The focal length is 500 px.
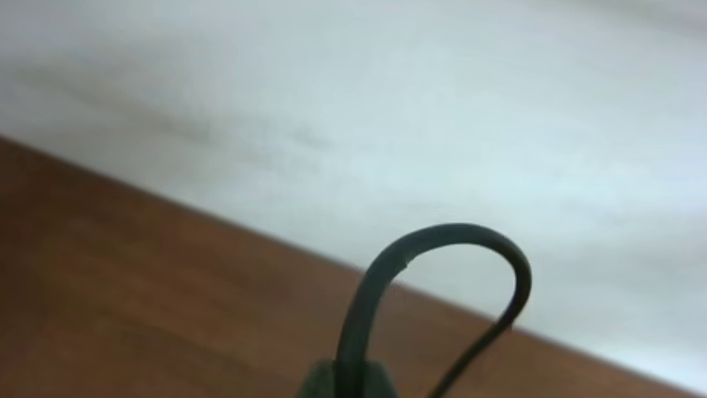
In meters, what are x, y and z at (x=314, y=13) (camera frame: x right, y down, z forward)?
(-0.029, -0.138, 0.373)

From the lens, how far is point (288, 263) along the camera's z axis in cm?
53.2

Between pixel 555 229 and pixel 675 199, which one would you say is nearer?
pixel 675 199

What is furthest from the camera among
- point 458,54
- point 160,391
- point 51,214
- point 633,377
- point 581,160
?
point 51,214

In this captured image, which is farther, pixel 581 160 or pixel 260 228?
pixel 260 228

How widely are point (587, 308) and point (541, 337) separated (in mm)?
59

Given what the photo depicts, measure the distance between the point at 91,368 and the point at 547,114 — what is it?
443 mm

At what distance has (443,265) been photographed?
50.6 cm

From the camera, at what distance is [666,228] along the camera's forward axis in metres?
0.401

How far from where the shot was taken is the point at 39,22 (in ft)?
1.608

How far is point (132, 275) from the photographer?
50.8 cm

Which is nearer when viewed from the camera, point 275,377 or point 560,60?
point 560,60

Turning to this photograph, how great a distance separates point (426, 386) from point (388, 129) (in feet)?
0.785

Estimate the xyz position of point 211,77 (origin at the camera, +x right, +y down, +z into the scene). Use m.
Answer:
(-0.131, -0.112, 0.463)

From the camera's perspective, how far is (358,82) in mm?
407

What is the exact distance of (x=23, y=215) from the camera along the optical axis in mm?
540

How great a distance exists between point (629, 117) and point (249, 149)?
1.144 feet

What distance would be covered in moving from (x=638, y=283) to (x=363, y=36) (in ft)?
1.108

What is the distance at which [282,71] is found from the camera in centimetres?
42.6

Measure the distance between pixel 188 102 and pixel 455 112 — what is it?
0.269 m

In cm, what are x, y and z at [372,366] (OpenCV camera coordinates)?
(0.3, 3.0, 8.8)

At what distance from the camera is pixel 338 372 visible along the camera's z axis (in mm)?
84

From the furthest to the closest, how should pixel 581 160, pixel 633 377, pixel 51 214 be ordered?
pixel 51 214 → pixel 633 377 → pixel 581 160
